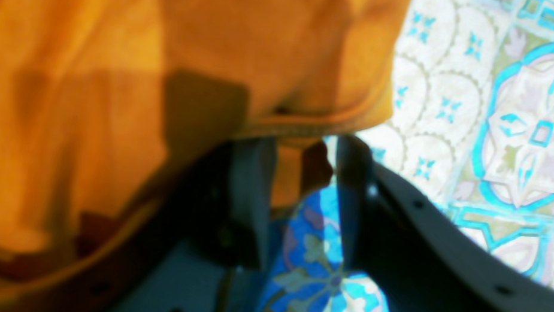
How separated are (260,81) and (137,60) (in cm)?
3.2

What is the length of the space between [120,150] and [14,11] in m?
0.04

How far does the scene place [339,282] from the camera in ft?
0.48

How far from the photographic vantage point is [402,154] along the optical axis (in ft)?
0.48

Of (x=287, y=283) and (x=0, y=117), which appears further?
(x=287, y=283)

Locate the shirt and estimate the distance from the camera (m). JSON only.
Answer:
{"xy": [93, 78], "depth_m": 0.088}

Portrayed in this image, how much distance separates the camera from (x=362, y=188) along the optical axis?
0.08m

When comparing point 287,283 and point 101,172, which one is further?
point 287,283

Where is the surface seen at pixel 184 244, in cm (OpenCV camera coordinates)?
(-2.0, 2.0, 7.4)

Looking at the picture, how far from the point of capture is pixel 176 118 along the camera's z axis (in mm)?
94

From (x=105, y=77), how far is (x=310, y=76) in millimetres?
55

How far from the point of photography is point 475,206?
0.539 ft

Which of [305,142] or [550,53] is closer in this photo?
[305,142]

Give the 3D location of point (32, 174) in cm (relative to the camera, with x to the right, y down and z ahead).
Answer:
(-6.5, 0.5, 9.1)

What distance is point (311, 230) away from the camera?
5.49 inches

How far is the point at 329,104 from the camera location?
0.10 meters

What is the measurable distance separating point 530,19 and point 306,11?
12.7 centimetres

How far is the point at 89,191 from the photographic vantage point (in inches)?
3.72
